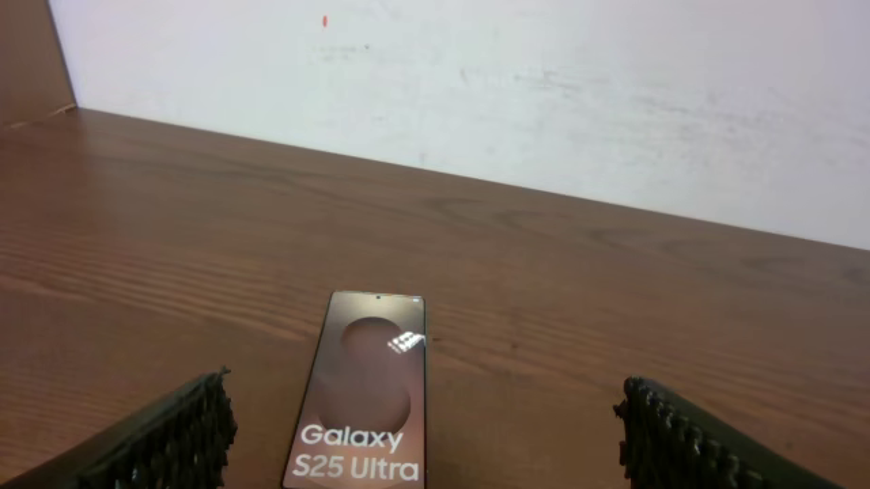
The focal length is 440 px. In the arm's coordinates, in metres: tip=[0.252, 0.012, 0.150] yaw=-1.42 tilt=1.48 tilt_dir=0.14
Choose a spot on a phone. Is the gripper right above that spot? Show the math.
Phone: at (358, 447)
Spot straight below the gripper: below the image
Offset right in the image ≈ -0.020 m
Offset up in the image ≈ 0.088 m
Image right, in the arm's axes = (cos(yaw), sin(yaw)) = (cos(-1.42), sin(-1.42)) = (0.150, -0.989)
Image up, in the arm's axes = (-sin(yaw), cos(yaw)) = (0.989, 0.150)
Move = offset right × image right + offset up × image up = -0.020 × (0.150, -0.989) + 0.088 × (0.989, 0.150) = (0.084, 0.033) m
New position = tip + move = (0.252, 0.012) + (0.084, 0.033) = (0.336, 0.045) m
Distance to move = √(0.084² + 0.033²) = 0.090 m
Lined up (within 0.02 m)? 0.090 ≥ 0.02, so no
